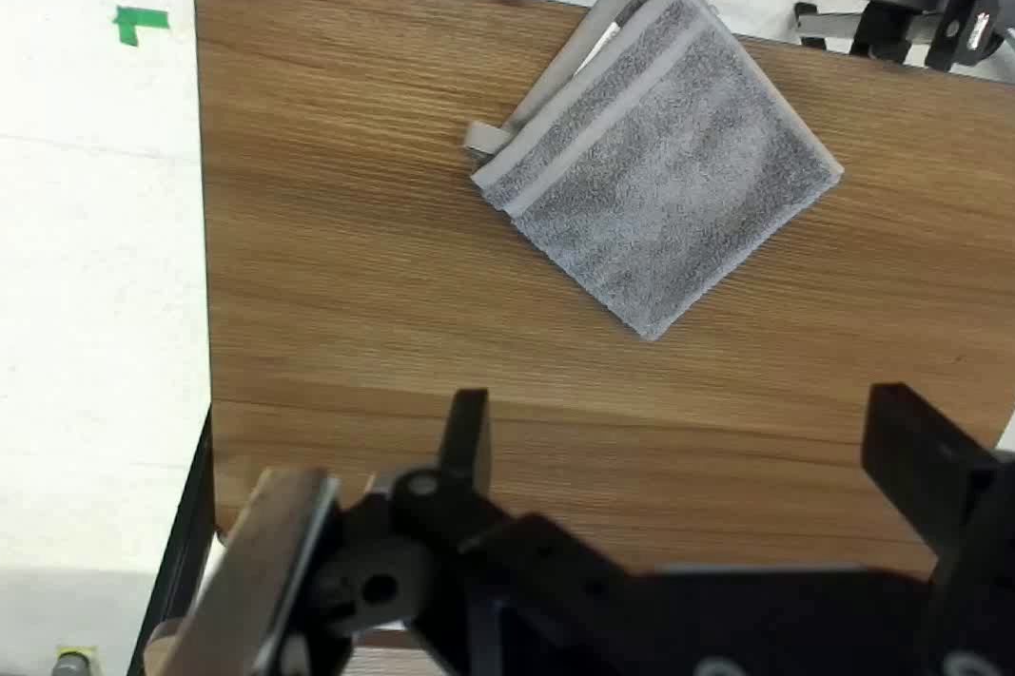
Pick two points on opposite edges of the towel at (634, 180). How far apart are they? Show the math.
Actual span ≈ 16.8 cm
Edge pixels: (547, 256), (761, 71)
Span in pixels = √((761 - 547)² + (256 - 71)²) = 283 px
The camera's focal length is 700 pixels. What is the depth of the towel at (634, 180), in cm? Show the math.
Distance = focal length × actual span / span in pixels = 700 × 16.8 / 283 = 41.6 cm
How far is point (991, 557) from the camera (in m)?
0.090
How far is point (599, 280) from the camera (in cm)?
46.4
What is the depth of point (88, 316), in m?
1.234
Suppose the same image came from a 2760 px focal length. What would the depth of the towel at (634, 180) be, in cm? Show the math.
Distance = focal length × actual span / span in pixels = 2760 × 16.8 / 283 = 163.8 cm
